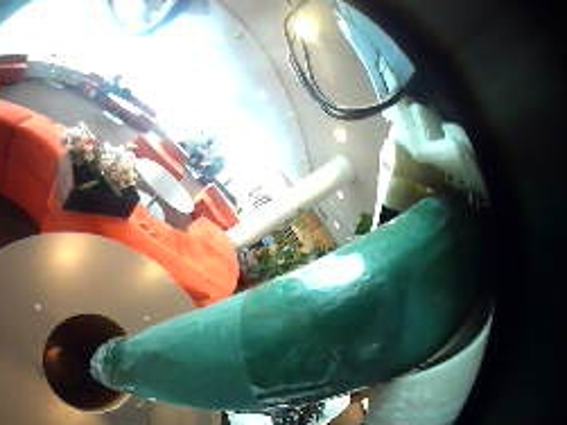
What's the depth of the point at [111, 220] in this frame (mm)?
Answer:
about 522mm
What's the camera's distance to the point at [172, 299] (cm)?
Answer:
about 47.6cm
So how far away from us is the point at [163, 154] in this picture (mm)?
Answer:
about 2563mm
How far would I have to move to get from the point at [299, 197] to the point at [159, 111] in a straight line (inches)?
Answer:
about 168.9in
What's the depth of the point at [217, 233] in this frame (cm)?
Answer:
about 249.3cm
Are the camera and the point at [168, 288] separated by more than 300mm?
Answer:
yes
